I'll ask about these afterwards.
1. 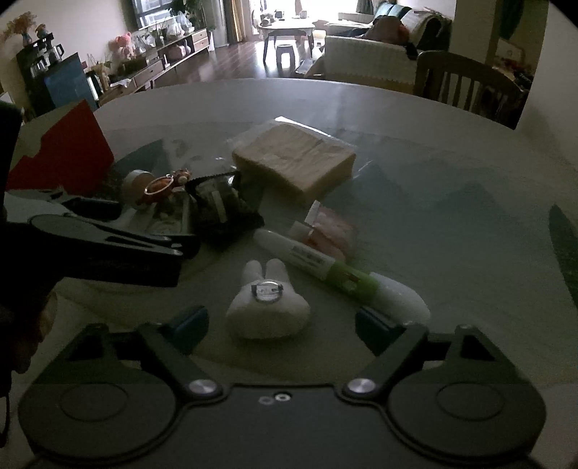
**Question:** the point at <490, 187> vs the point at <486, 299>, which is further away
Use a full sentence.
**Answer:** Of the point at <490, 187> and the point at <486, 299>, the one sitting further away is the point at <490, 187>.

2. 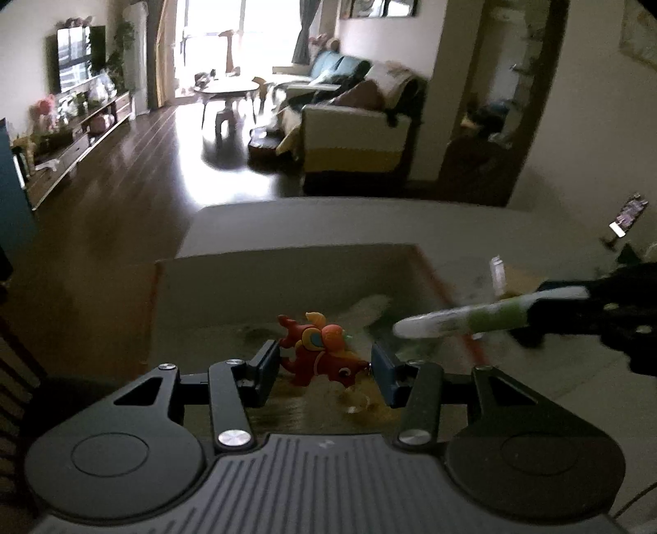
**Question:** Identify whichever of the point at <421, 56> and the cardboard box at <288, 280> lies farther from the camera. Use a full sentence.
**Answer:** Comparing the point at <421, 56> with the cardboard box at <288, 280>, the object at greater depth is the point at <421, 56>.

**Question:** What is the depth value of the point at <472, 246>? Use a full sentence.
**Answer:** The point at <472, 246> is at a depth of 21.3 inches.

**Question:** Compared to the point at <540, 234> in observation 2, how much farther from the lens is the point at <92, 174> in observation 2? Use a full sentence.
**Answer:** Taking the point at <540, 234> in observation 2 as the reference, the point at <92, 174> in observation 2 is farther away by 54.7 inches.

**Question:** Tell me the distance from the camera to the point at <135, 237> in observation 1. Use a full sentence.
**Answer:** The distance between the lens and the point at <135, 237> in observation 1 is 5.3 inches.

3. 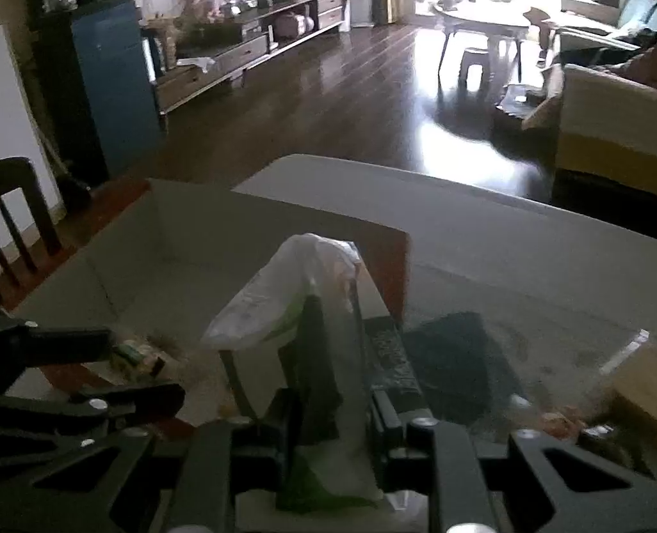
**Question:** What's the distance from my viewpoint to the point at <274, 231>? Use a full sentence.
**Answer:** In this image, the depth of the point at <274, 231> is roughly 16.9 inches.

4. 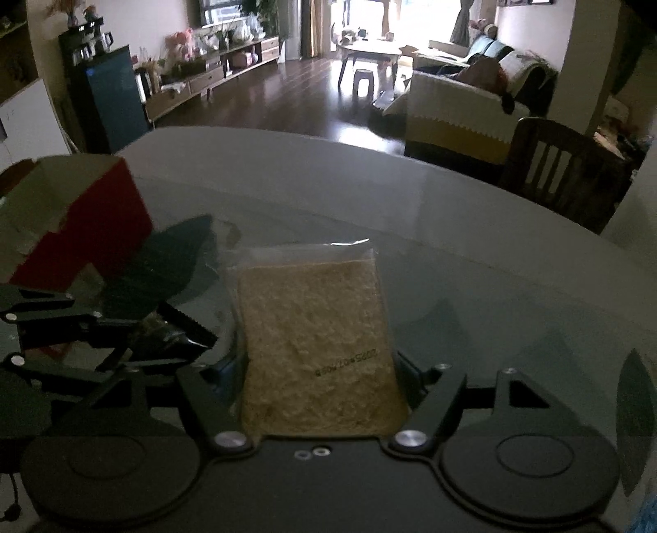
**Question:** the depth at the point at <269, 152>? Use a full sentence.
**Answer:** Looking through the camera, the point at <269, 152> is about 17.3 inches away.

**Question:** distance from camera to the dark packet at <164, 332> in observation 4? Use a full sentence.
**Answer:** The dark packet at <164, 332> in observation 4 sits 6.6 inches from the camera.

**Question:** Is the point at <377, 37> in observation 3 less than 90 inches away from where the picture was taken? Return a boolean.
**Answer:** false

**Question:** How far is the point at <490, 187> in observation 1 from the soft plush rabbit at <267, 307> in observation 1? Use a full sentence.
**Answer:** The point at <490, 187> in observation 1 and the soft plush rabbit at <267, 307> in observation 1 sit about 11.6 inches from each other.

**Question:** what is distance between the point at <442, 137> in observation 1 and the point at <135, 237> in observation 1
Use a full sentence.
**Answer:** The point at <135, 237> in observation 1 lies at a distance from the point at <442, 137> in observation 1 of about 15.0 inches.

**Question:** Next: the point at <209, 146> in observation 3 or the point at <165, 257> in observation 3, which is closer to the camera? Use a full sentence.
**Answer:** Looking at the point at <209, 146> in observation 3 and the point at <165, 257> in observation 3, the camera sits closer to the point at <165, 257> in observation 3.

